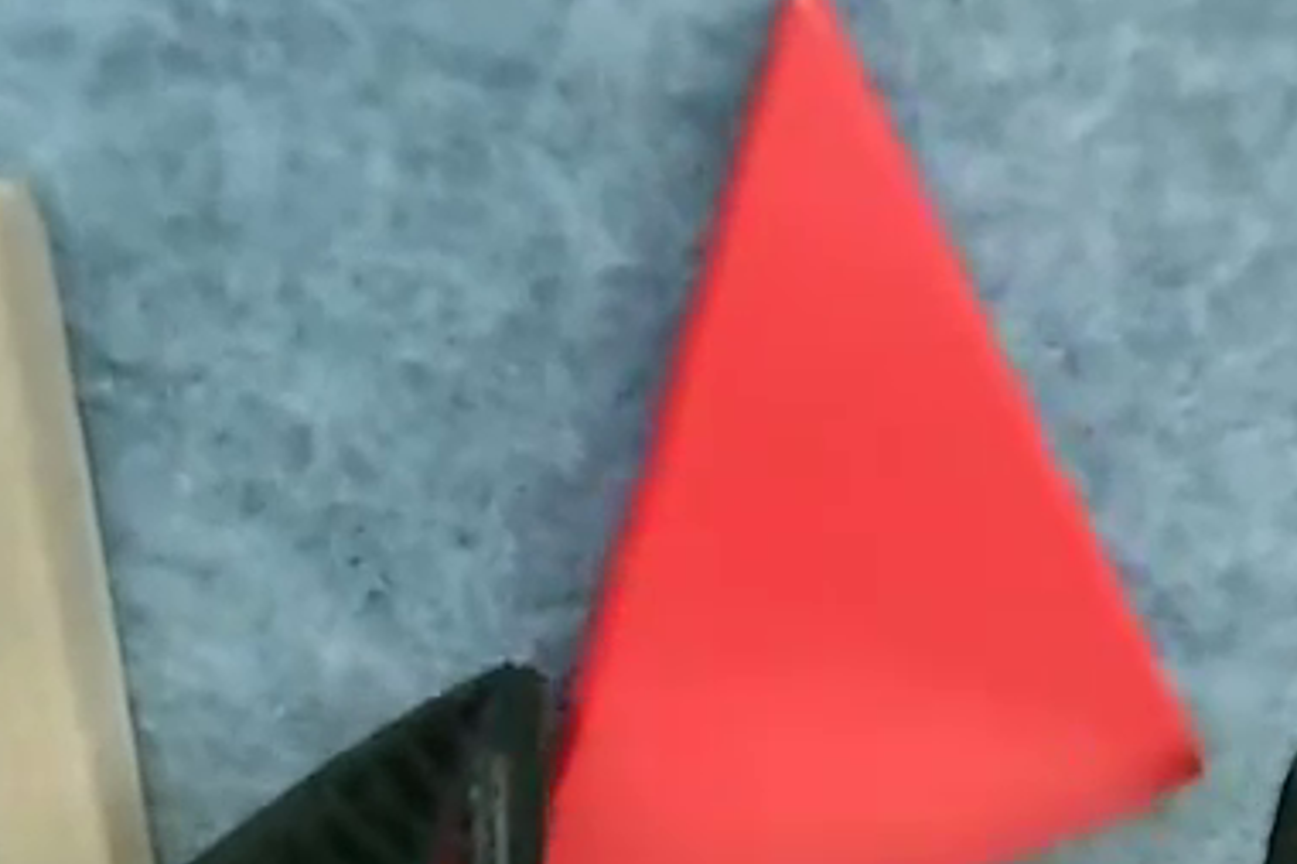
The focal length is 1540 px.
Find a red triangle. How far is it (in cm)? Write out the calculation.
Location: (872, 681)
Edges: (630, 522), (1165, 686)
Size in the image = sqrt((1165 - 630)^2 + (686 - 522)^2) = 560 px
True size: about 4.4 cm
Distance from the camera = focal length * true size / size in the image = 1540 * 4.4 / 560 = 12.1 cm
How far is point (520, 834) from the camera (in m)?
0.111
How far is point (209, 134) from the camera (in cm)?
11.1
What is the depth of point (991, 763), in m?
0.122
